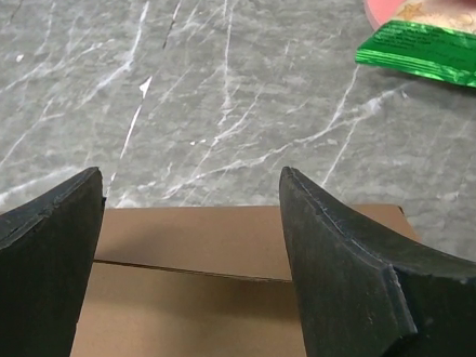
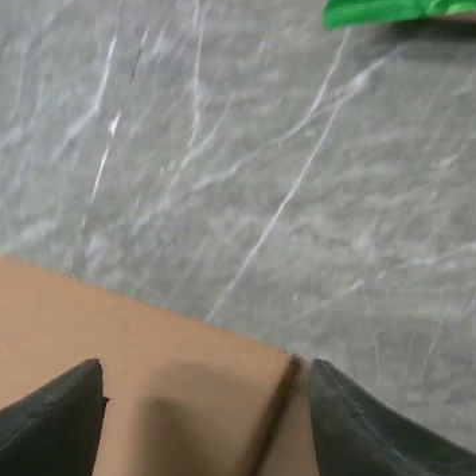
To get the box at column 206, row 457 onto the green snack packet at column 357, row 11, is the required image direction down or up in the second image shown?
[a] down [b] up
b
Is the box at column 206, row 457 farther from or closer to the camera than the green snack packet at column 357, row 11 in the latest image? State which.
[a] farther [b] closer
b
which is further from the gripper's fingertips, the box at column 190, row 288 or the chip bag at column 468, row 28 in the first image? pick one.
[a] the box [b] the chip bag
b
